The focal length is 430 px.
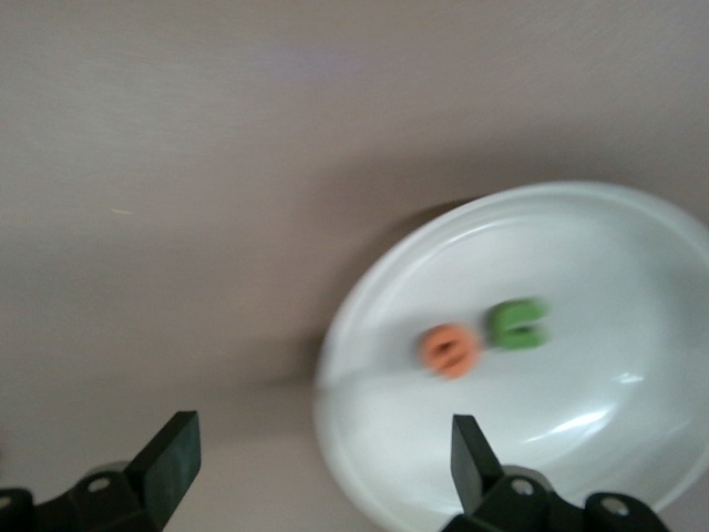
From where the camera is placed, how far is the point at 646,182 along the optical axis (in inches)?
7.75

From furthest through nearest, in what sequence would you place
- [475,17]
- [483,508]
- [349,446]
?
[349,446] > [475,17] > [483,508]

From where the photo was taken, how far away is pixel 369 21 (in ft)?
0.578

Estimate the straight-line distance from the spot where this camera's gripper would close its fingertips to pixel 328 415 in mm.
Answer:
39

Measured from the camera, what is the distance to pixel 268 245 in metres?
0.202

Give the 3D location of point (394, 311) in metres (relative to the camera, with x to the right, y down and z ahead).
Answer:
(0.018, 0.021, 0.204)

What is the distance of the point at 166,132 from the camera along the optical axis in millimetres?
187

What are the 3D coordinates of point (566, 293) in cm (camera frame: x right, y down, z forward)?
(10.1, 1.2, 20.5)

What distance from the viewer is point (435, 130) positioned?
0.619ft

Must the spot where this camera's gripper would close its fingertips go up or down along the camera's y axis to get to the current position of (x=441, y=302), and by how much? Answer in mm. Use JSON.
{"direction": "up", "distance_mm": 43}

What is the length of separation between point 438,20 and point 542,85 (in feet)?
0.174

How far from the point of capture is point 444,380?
217 mm

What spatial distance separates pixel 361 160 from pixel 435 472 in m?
0.169

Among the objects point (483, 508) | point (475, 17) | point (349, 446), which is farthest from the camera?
point (349, 446)

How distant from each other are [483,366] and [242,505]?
0.159 metres

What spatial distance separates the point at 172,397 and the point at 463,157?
0.619 feet

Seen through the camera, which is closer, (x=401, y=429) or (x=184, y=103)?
(x=184, y=103)

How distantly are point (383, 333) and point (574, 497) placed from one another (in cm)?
14.3

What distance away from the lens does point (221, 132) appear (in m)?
0.187

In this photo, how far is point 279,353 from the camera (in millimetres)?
217

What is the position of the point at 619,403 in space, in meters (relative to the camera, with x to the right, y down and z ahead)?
(0.138, 0.071, 0.223)

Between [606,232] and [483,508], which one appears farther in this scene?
[606,232]

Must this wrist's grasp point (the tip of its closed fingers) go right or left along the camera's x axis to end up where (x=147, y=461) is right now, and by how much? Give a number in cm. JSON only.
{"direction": "left", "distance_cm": 4.7}

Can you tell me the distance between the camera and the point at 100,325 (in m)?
0.211

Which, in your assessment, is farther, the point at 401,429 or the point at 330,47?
the point at 401,429

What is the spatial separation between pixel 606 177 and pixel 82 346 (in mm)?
267

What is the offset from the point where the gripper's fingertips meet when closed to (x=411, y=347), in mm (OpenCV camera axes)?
(37, -21, 47)
